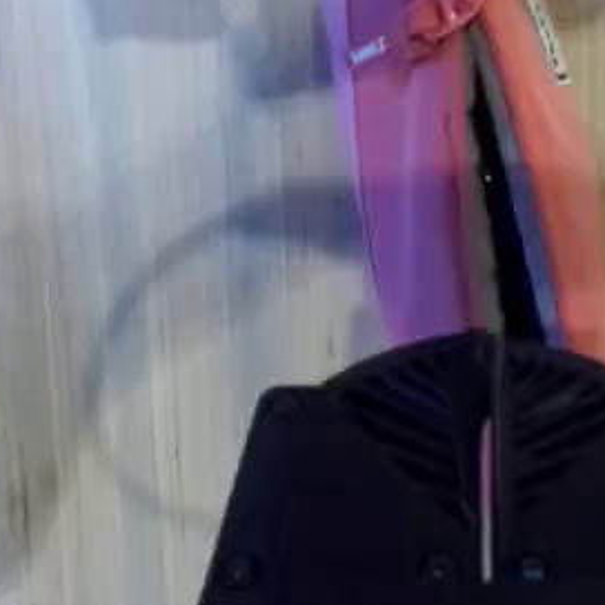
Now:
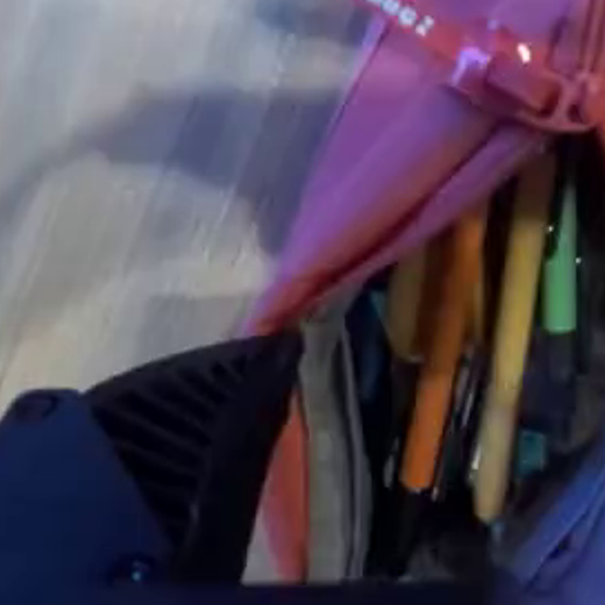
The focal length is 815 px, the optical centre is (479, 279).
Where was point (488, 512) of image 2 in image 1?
hidden
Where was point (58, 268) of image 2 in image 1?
[184, 345]
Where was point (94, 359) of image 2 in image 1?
[237, 405]
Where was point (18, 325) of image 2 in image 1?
[173, 401]
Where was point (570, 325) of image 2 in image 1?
moved
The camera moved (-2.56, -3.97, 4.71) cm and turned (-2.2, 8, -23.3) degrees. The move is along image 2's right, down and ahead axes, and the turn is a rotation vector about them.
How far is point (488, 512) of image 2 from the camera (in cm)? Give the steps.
In image 1: hidden, so can't triangulate
Estimated depth ≈ 25.8 cm
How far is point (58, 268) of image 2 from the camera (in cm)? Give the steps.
In image 1: (184, 345)
Lens distortion: small
Without the rotation = (184, 345) rotated by (2.2, -8, 23.3) degrees = (55, 164)
Disparity in y = 164 − 268 = -104 px
Pixels from centre = 164 − 279 = -115 px
Depth = (focal length × move down − pixels from centre × move ahead) / disparity = (815 × (-3.97) − (-115) × 4.71) / (-104) = (-3235.55 − (-541.65)) / (-104) = -2693.9 / (-104) = 25.9 cm
